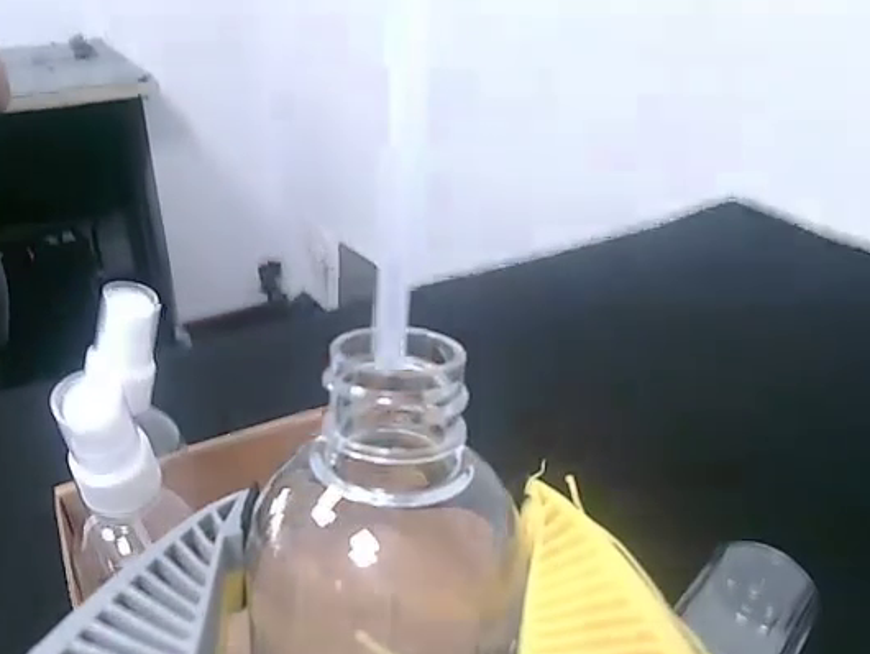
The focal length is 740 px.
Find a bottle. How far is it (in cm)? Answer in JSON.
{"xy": [386, 556], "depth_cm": 10.6}
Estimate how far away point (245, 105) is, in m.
1.74
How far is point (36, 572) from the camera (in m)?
0.35
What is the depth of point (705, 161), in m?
0.80
